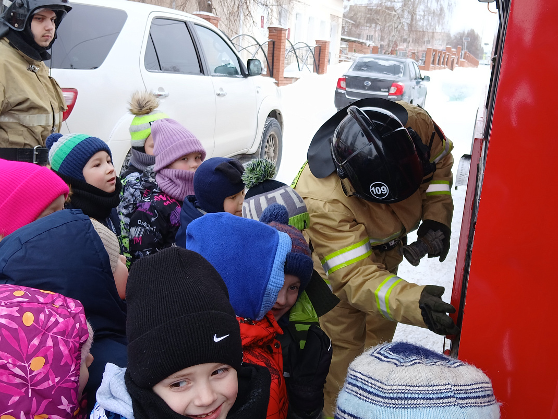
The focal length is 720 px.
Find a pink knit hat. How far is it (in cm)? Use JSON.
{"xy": [10, 192], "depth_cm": 159.3}
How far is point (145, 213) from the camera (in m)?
2.182
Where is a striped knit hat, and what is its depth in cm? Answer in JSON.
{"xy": [271, 194], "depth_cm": 184.7}
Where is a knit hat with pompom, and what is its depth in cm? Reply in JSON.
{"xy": [143, 117], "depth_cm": 264.1}
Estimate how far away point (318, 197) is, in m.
1.744
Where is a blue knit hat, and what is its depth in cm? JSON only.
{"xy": [243, 259], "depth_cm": 145.9}
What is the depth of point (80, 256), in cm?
141.4
